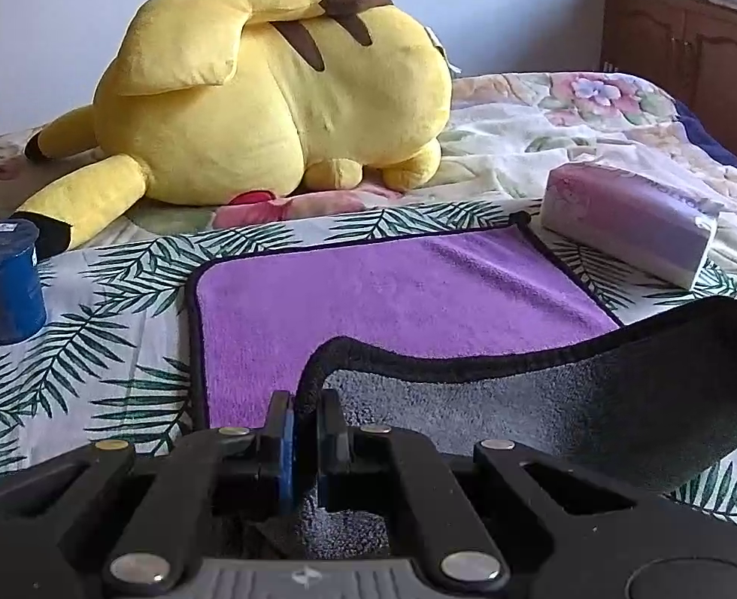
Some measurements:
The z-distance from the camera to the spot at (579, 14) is 1.6 meters.
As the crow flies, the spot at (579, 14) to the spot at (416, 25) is 1.4 meters.
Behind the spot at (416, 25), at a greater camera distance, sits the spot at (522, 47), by 1.0 meters.
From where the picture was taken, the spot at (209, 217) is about 0.5 meters away.
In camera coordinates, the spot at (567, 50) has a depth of 1.6 meters.
